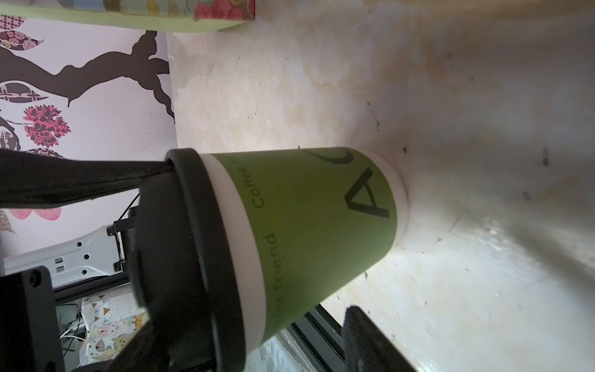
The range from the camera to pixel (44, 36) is 44.8 cm.
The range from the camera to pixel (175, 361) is 8.1 cm.
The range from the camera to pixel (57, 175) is 8.0 cm.
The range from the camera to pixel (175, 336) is 7.7 cm.
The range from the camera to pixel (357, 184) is 12.8 cm.
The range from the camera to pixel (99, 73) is 52.3 cm.
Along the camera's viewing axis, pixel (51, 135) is 49.9 cm out.
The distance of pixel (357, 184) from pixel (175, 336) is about 9.2 cm.
